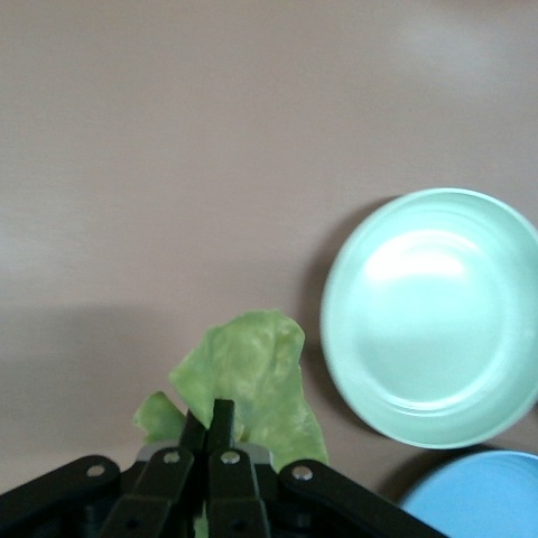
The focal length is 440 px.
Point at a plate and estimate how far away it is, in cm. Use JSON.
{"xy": [445, 297], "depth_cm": 34.2}
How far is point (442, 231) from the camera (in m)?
0.339
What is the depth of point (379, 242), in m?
0.328
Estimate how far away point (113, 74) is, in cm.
30.7
